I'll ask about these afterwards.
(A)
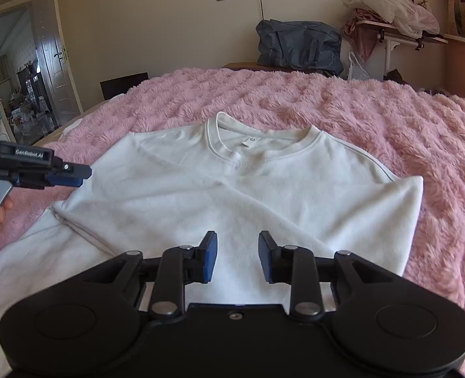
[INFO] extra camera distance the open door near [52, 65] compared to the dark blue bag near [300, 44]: 34.8 inches
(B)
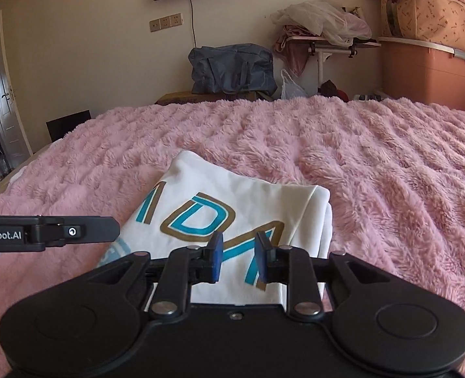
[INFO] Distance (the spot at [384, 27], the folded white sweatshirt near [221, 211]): 56.2 inches
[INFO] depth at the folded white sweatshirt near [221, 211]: 11.0 inches
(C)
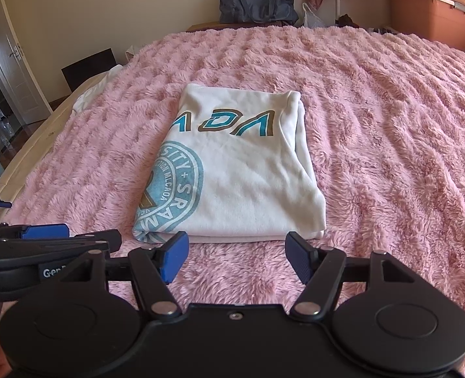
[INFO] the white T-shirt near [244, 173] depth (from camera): 12.0 inches
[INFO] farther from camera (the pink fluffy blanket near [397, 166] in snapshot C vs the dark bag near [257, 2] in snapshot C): the dark bag
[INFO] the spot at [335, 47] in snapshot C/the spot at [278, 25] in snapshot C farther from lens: the spot at [278, 25] in snapshot C
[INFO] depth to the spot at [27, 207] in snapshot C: 15.4 inches
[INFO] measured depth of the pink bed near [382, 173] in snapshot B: 12.6 inches
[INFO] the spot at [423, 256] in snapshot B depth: 7.8 inches
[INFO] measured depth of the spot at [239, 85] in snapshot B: 51.6 inches
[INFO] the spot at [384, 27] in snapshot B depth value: 36.7 inches
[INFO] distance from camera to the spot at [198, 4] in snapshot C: 55.7 inches
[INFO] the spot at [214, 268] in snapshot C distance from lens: 10.5 inches
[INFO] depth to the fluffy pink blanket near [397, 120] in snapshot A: 14.8 inches
